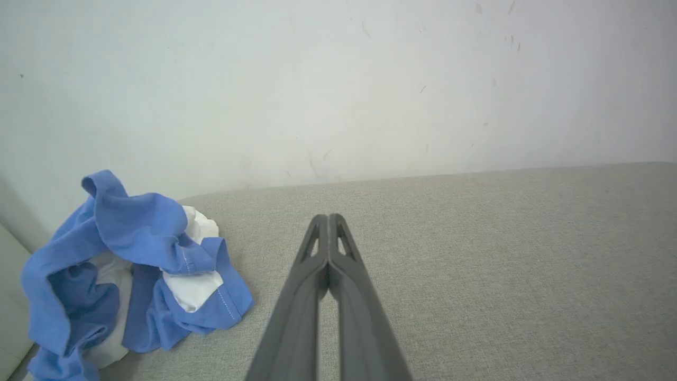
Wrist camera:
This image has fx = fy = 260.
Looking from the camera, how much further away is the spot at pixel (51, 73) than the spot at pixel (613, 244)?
17.0 cm

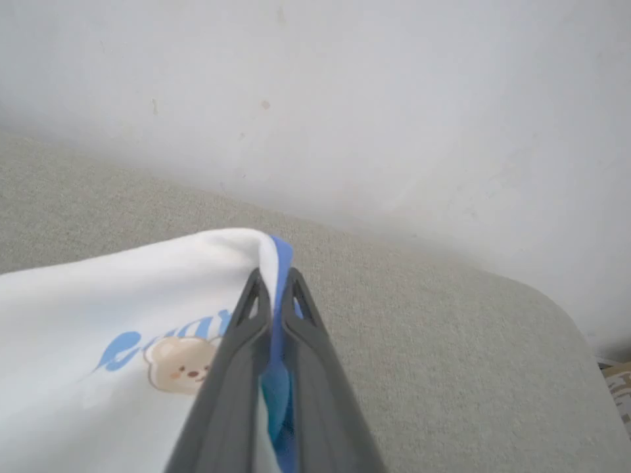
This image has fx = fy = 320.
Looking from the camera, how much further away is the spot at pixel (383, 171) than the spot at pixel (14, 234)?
22.3 cm

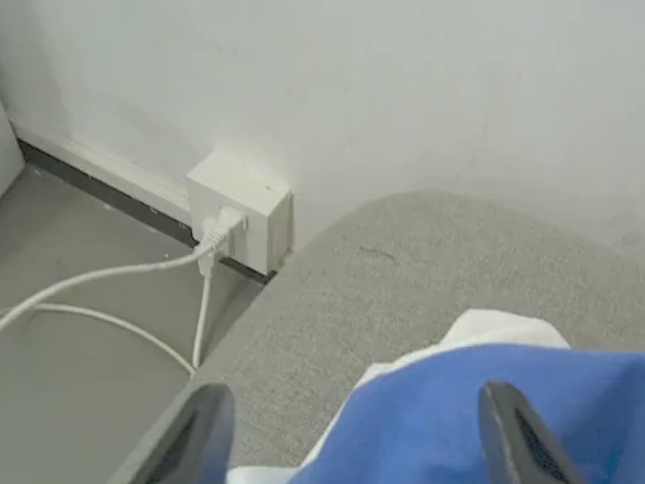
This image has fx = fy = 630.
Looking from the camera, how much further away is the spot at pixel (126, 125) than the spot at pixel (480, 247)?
37.6 cm

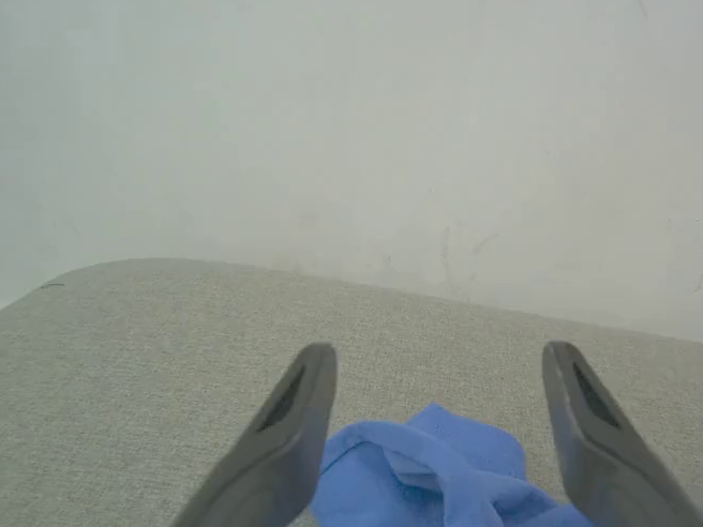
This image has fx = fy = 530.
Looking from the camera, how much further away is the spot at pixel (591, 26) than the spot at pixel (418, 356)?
9.0 cm

